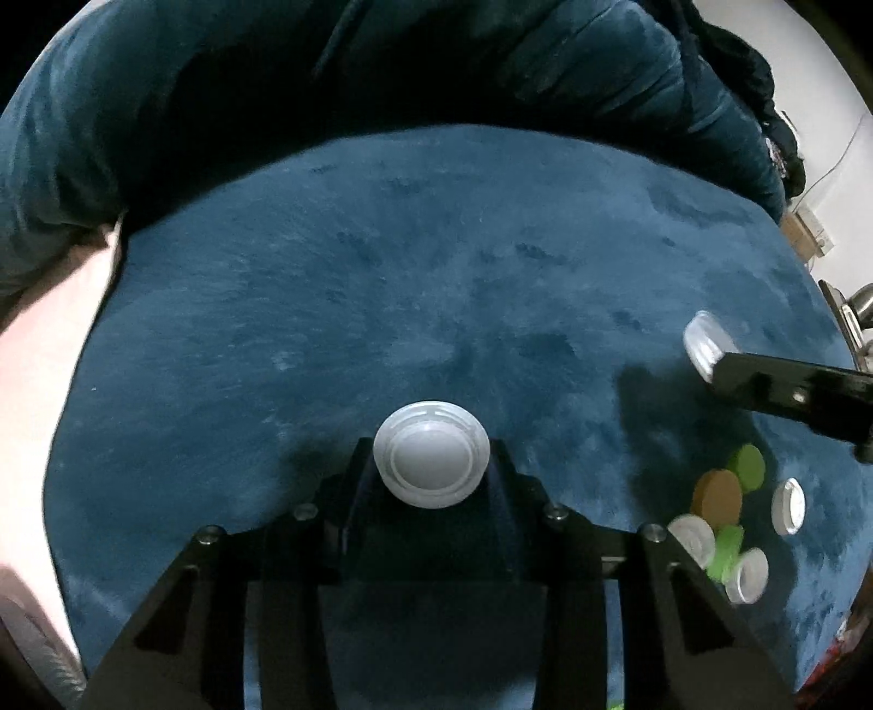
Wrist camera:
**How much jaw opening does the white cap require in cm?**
Roughly 4.3 cm.

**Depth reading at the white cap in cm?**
It's about 11.8 cm away.

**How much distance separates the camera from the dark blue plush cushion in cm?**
20.1 cm, roughly.

